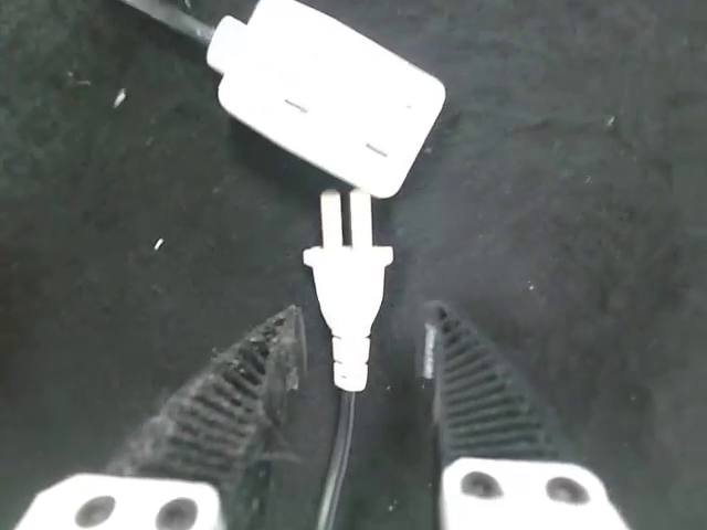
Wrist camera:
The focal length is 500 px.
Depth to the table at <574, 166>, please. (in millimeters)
141 millimeters.

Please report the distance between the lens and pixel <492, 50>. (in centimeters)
13.5 centimeters.

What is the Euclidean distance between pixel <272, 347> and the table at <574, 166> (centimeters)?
9.7 centimeters.

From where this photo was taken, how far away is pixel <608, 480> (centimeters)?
15.6 centimeters.

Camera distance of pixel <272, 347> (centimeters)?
11.1 centimeters.

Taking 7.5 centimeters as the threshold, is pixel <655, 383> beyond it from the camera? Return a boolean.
True

